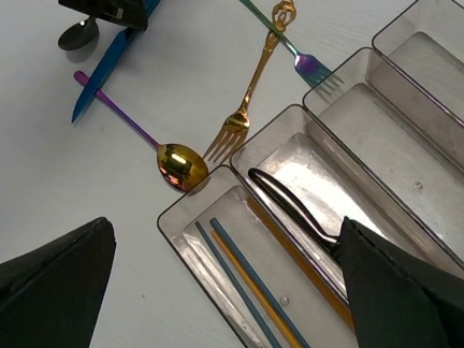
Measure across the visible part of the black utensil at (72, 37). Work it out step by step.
True size ≈ 4.8 cm
Opposite edges: (58, 45), (96, 26)
Apparent size = √((96 − 58)² + (45 − 26)²) = 42 px
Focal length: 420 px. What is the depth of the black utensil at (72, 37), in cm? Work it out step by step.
Distance from the camera = focal length × true size / apparent size = 420 × 4.8 / 42 = 48.0 cm
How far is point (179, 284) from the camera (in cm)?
39.1
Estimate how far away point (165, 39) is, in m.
0.466
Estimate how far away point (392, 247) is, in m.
0.114
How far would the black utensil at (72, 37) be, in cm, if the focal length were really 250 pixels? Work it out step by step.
Distance from the camera = focal length × true size / apparent size = 250 × 4.8 / 42 = 28.6 cm
